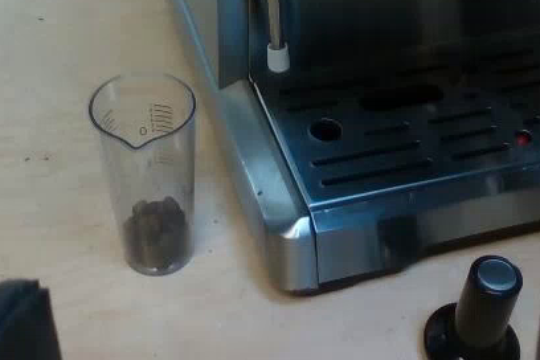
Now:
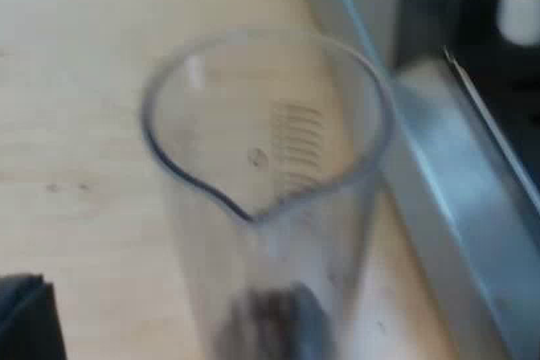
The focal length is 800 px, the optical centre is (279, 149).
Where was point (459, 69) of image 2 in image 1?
[254, 85]
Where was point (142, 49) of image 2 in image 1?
[76, 76]
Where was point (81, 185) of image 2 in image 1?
[44, 158]
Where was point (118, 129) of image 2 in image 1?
[64, 125]
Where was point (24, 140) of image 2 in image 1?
[7, 133]
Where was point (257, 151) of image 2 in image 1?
[142, 126]
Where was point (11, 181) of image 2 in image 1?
[2, 157]
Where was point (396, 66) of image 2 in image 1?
[221, 84]
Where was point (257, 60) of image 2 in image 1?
[139, 83]
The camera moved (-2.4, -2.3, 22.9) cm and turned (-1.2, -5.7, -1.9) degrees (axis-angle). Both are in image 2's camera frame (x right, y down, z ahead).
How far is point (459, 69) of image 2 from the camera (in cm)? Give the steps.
Match in image 1: (254, 85)
Lens distortion: small
Corrected for the turn = (254, 85) rotated by (1.2, 5.7, 1.9) degrees = (336, 68)
Parallax in x = 336 - 459 = -123 px
Pixels from centre = 336 - 279 = 57 px
Depth = (focal length · move right - pixels from centre · move ahead) / parallax = (800 · (-2.4) - 57 · 22.9) / (-123) = (-1920 - 1305.3) / (-123) = -3225.3 / (-123) = 26.2 cm
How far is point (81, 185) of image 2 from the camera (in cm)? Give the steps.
Match in image 1: (44, 158)
Lens distortion: small
Corrected for the turn = (44, 158) rotated by (1.2, 5.7, 1.9) degrees = (128, 135)
Parallax in y = 135 - 185 = -50 px
Pixels from centre = 135 - 149 = -14 px
Depth = (focal length · move down - pixels from centre · move ahead) / parallax = (800 · (-2.3) - (-14) · 22.9) / (-50) = (-1840 - (-320.6)) / (-50) = -1519.4 / (-50) = 30.4 cm
